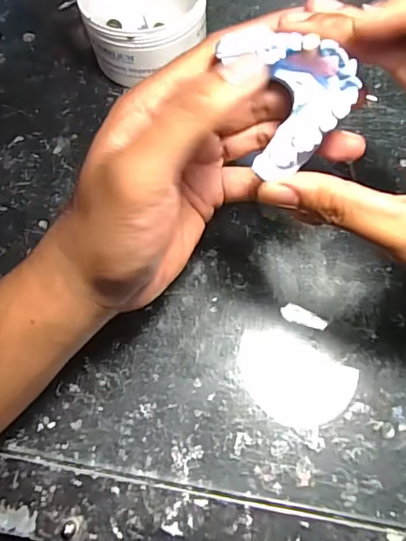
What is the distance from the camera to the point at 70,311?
206 millimetres

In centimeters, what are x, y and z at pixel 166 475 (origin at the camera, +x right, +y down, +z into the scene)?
(-1.8, 10.1, 26.3)

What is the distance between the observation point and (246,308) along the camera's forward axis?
29.0 centimetres

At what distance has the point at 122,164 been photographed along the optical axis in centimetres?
16.9

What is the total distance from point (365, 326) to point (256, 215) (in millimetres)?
94

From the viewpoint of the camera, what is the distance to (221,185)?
0.766 ft

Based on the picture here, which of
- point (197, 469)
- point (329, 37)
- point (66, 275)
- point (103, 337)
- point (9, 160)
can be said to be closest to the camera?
point (329, 37)

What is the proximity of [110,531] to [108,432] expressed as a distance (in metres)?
0.043

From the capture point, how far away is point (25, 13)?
398mm

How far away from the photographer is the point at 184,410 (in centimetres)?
27.2

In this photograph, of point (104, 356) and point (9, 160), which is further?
point (9, 160)

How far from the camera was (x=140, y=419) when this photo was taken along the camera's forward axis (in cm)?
27.1

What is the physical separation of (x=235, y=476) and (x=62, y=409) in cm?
9.9

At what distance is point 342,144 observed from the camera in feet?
0.672

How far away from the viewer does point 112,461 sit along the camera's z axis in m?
0.268

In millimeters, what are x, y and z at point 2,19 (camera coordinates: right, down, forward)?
(-179, -224, 395)

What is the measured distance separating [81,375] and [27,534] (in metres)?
0.074

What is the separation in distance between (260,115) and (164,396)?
16.0cm

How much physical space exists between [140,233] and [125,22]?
0.276 meters

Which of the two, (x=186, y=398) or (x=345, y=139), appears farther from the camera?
(x=186, y=398)

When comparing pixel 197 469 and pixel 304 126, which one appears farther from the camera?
pixel 197 469

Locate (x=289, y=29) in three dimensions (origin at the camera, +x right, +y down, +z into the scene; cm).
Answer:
(3.5, -9.8, 17.8)

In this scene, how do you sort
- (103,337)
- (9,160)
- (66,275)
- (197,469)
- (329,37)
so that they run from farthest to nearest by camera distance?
(9,160)
(103,337)
(197,469)
(66,275)
(329,37)
